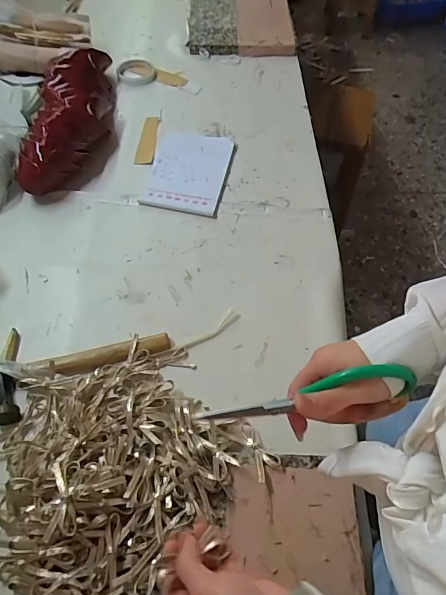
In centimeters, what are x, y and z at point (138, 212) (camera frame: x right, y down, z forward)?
(-15.7, -15.8, 76.5)

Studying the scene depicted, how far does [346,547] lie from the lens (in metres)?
0.463

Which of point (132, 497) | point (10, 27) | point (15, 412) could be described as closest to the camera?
point (132, 497)

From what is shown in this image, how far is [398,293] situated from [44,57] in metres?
1.355

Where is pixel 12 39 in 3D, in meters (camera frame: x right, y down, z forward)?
(-0.497, -0.609, 0.969)

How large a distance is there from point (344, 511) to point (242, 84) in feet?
3.228

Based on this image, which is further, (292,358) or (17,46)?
(17,46)

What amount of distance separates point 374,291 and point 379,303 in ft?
0.180

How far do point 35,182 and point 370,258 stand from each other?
131.0 cm

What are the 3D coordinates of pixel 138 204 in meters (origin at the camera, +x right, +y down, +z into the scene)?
(-0.159, -0.175, 0.774)

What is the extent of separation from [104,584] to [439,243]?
1.727 m

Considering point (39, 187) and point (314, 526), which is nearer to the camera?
point (314, 526)

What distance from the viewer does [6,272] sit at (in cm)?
67.5

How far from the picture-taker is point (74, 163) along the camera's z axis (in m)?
0.772

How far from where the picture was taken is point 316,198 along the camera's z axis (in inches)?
31.21

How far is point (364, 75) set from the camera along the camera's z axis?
7.708ft

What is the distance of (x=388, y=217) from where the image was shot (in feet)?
5.817

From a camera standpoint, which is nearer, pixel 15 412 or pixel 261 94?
pixel 15 412

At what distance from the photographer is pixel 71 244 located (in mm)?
724

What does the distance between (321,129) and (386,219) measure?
2.023ft

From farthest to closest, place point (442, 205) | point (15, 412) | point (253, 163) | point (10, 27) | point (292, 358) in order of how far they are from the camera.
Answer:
point (442, 205) → point (10, 27) → point (253, 163) → point (292, 358) → point (15, 412)

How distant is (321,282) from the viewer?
2.243 feet

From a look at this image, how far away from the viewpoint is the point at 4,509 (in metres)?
0.476
